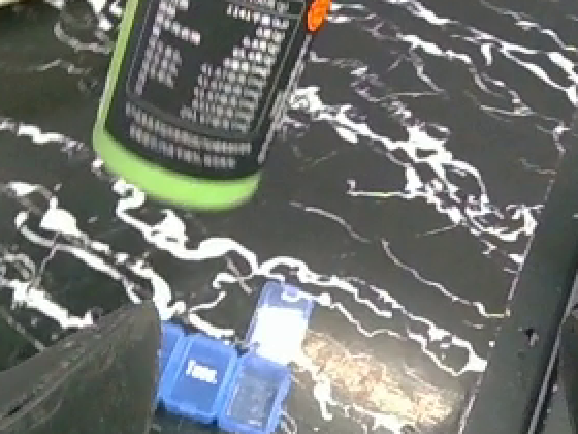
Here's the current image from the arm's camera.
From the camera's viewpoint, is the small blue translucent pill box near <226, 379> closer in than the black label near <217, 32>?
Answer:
no
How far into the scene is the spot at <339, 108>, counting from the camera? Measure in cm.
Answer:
54.9
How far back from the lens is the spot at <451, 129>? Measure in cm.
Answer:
55.9
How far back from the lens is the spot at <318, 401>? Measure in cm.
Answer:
43.3
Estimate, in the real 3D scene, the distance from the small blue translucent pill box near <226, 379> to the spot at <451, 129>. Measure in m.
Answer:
0.254
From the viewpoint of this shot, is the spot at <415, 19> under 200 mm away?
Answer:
no
